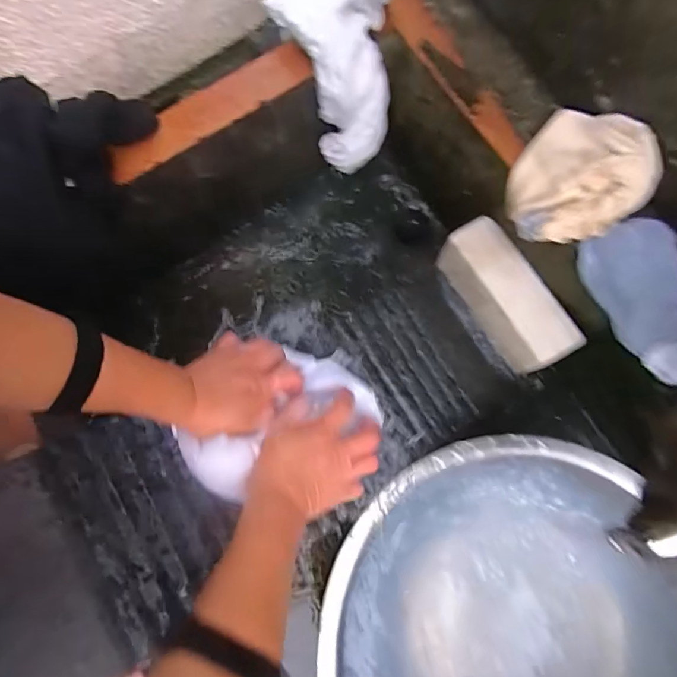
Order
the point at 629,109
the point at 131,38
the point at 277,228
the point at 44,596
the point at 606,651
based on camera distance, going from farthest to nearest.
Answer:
1. the point at 131,38
2. the point at 277,228
3. the point at 606,651
4. the point at 629,109
5. the point at 44,596

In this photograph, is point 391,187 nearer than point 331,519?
No

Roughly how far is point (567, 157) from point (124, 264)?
56.1cm

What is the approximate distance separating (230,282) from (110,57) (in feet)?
3.046

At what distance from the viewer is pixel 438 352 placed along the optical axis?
640 millimetres

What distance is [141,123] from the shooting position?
507mm

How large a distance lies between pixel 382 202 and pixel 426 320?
0.771 feet

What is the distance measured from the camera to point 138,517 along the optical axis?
0.414m

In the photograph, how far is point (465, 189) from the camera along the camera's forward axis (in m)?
0.629

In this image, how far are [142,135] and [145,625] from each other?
1.614 feet

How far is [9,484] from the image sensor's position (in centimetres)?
37.9

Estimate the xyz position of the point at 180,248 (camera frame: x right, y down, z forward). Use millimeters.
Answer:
(-235, -134, 663)

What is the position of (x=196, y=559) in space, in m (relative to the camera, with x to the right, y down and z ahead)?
(-0.130, 0.200, 0.414)

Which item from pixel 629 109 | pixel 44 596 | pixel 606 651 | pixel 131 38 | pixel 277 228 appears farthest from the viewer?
pixel 131 38

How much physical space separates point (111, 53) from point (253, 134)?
37.67 inches

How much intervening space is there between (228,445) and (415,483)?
0.230 metres

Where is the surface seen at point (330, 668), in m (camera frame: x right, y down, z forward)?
(-0.010, 0.351, 0.496)

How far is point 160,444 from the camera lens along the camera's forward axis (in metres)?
0.443

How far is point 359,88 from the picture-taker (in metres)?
0.546

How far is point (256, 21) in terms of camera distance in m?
1.249

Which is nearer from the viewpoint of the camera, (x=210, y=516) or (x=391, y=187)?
(x=210, y=516)

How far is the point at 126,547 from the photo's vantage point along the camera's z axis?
40.0 cm
